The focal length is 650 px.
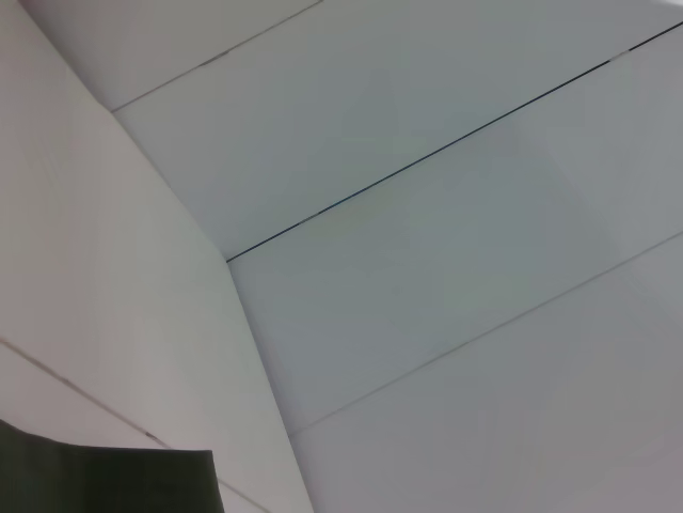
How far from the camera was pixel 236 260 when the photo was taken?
4.029 ft

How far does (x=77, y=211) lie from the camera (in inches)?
24.46

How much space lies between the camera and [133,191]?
0.84 m

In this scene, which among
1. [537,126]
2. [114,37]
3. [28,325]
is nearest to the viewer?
[28,325]

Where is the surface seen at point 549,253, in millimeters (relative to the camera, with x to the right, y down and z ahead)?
(347, -11, 1056)

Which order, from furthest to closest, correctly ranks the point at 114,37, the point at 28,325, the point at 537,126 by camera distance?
1. the point at 537,126
2. the point at 114,37
3. the point at 28,325

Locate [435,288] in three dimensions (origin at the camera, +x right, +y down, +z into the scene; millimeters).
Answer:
(169, 45, 1081)

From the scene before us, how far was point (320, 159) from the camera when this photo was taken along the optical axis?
1148mm

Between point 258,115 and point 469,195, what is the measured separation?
15.67 inches

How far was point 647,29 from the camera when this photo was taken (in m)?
1.23

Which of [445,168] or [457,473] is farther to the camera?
[445,168]

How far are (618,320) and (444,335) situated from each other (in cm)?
25.4

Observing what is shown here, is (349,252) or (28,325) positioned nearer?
(28,325)

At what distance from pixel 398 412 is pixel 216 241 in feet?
1.49

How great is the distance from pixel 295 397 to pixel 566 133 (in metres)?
0.67

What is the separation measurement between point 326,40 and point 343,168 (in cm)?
25.3

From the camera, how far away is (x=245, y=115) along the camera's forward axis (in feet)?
3.37

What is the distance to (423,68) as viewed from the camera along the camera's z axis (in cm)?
109.8

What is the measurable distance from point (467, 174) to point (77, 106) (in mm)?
679

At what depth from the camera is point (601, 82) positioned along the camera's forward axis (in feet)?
3.96

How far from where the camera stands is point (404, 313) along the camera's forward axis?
107.1 centimetres

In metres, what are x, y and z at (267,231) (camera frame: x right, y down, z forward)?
(-0.126, -0.055, 1.218)

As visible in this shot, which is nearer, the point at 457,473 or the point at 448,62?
the point at 457,473
